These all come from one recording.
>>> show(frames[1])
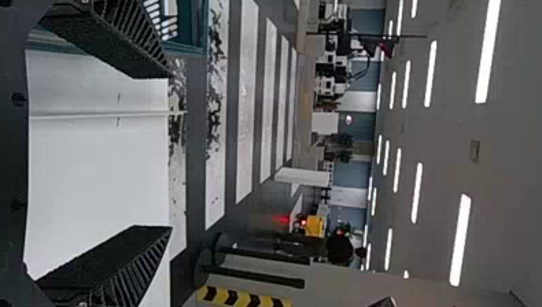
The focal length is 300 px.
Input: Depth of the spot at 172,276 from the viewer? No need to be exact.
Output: 7 ft
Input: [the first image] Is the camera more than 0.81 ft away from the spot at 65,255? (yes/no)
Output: yes
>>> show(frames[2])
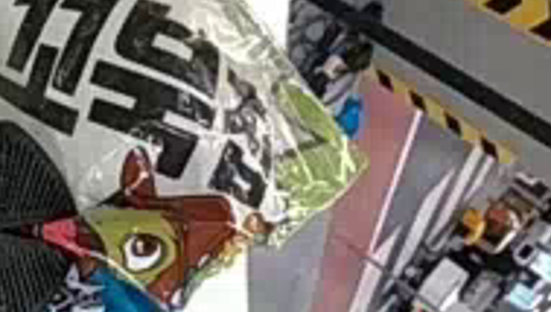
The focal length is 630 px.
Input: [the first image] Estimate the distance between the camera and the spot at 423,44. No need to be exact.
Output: 21 ft
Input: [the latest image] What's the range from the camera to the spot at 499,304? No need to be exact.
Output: 31 ft
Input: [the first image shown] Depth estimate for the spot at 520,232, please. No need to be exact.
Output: 8 ft
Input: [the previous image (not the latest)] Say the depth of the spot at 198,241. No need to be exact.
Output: 8 ft
